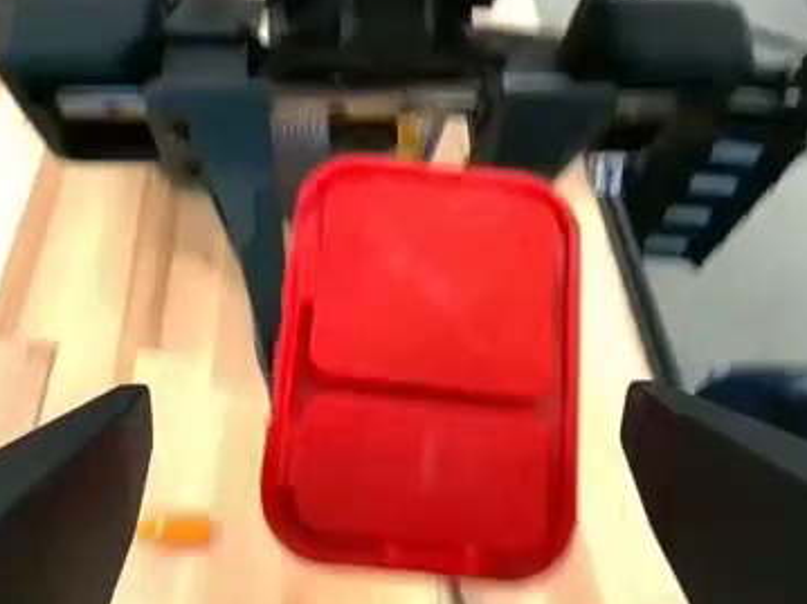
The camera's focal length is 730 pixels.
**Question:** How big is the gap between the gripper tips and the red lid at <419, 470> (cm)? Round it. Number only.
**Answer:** 1

